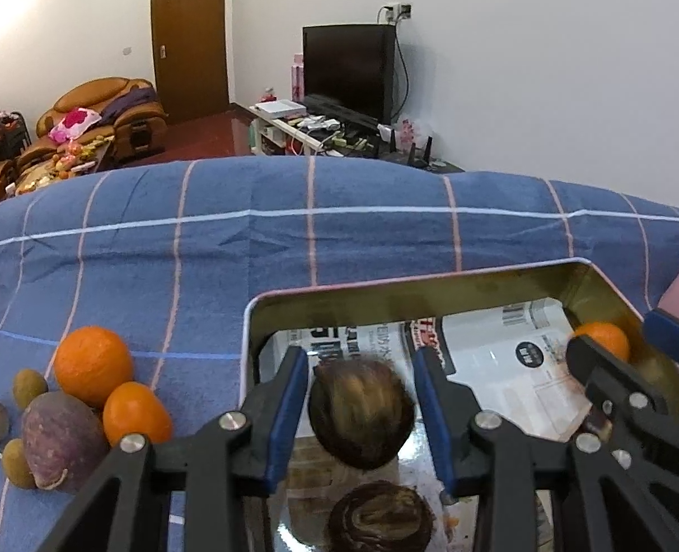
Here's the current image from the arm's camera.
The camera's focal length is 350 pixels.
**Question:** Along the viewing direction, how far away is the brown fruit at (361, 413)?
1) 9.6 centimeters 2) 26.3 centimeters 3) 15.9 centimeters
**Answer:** 1

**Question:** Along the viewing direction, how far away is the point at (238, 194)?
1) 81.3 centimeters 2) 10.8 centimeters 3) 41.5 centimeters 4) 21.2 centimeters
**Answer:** 4

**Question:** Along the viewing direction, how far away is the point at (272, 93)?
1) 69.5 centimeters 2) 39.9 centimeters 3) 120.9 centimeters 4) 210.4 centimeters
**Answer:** 4

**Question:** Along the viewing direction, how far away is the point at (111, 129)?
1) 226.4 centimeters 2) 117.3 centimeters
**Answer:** 1

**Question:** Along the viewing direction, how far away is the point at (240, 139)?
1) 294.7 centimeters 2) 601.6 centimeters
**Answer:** 1

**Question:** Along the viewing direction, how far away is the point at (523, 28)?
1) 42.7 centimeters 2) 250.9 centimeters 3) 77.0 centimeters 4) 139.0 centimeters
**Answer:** 3

